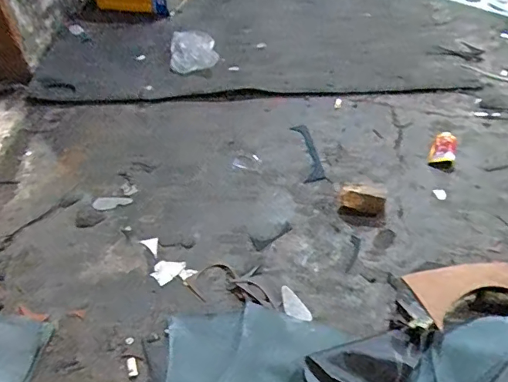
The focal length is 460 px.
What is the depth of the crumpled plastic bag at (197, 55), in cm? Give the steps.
Opposite edges: (170, 56), (219, 56)
True size ≈ 13.0 cm
Size in pixels = 219 − 170 = 49 px
Distance = focal length × true size / size in pixels = 460 × 13.0 / 49 = 122.0 cm
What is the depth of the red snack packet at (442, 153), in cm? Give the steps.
Opposite edges: (444, 131), (445, 170)
True size ≈ 8.0 cm
Size in pixels = √((445 − 444)² + (170 − 131)²) = 39 px
Distance = focal length × true size / size in pixels = 460 × 8.0 / 39 = 94.4 cm
